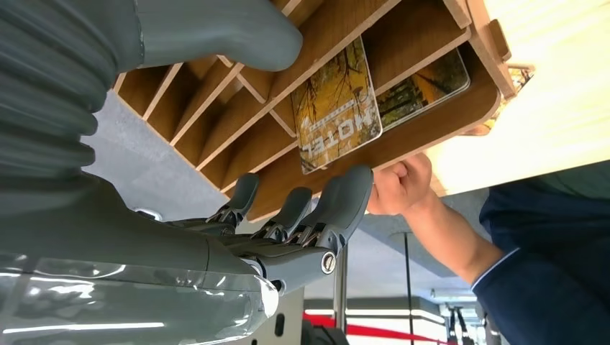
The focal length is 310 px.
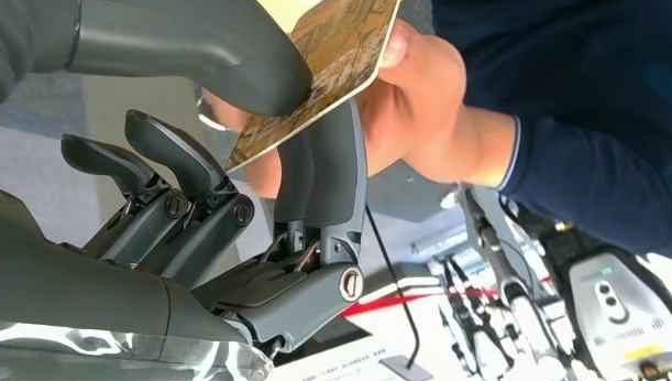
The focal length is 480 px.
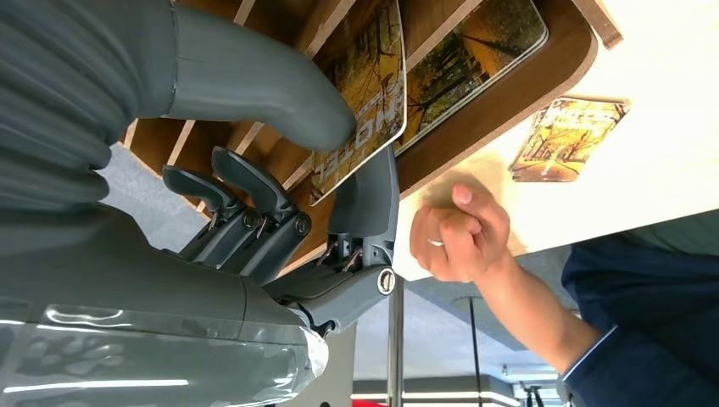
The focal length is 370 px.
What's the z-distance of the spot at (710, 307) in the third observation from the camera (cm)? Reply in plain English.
Looking through the camera, the spot at (710, 307) in the third observation is about 51.2 cm away.
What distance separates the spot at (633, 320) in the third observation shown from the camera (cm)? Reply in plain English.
From where the picture was taken, the spot at (633, 320) in the third observation shown is about 56.3 cm away.
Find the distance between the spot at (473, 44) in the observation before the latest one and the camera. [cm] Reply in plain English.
In camera coordinates, the spot at (473, 44) in the observation before the latest one has a depth of 75.6 cm.
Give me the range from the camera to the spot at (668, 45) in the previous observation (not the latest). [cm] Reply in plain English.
The spot at (668, 45) in the previous observation (not the latest) is at a depth of 58.6 cm.
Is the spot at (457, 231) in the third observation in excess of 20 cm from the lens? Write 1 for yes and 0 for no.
1
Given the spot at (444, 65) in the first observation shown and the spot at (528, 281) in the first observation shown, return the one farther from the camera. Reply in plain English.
In terms of distance to the camera, between the spot at (444, 65) in the first observation shown and the spot at (528, 281) in the first observation shown the larger belongs to the spot at (528, 281) in the first observation shown.
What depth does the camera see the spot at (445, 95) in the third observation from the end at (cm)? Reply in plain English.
Looking through the camera, the spot at (445, 95) in the third observation from the end is about 14.5 cm away.
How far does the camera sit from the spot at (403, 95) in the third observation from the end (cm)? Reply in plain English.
The distance between the camera and the spot at (403, 95) in the third observation from the end comes out to 15.9 cm.
